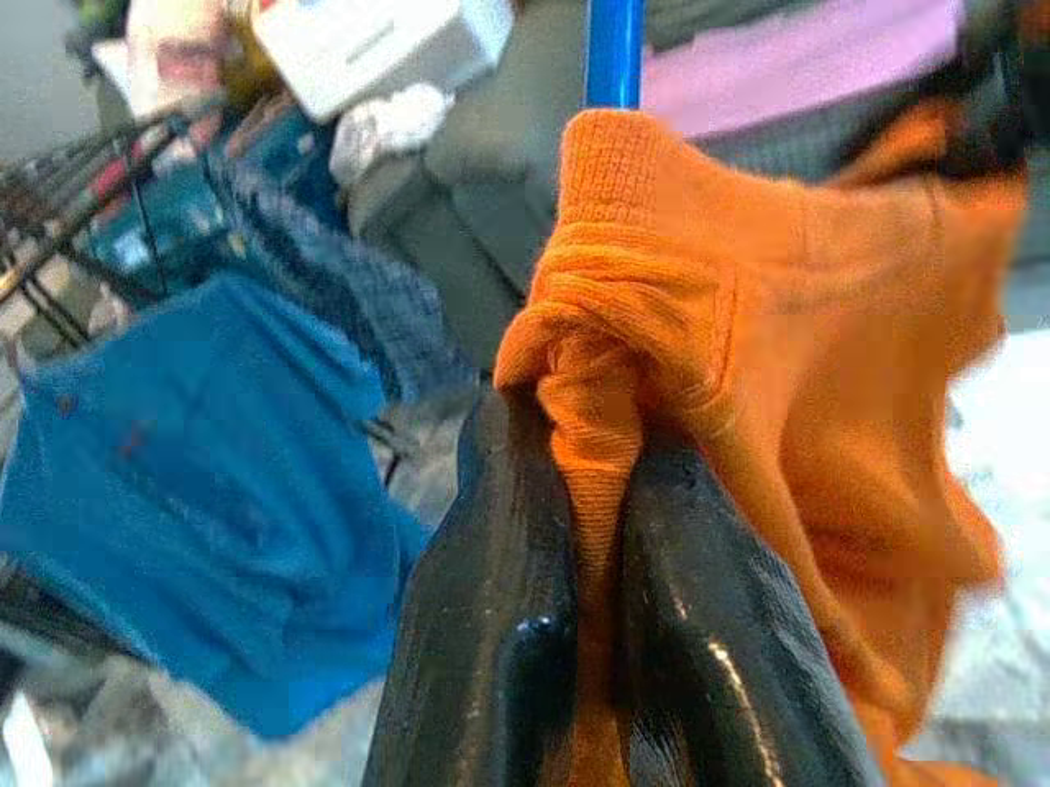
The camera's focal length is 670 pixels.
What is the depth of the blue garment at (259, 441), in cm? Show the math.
True size ~ 44.0 cm
Edge pixels: (123, 642), (335, 332)
Apparent size = sqrt((335 - 123)**2 + (642 - 332)**2) = 376 px
Distance from the camera = focal length * true size / apparent size = 670 * 44.0 / 376 = 78.4 cm
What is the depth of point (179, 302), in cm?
69.3
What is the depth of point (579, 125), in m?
0.078
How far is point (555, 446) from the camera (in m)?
0.072
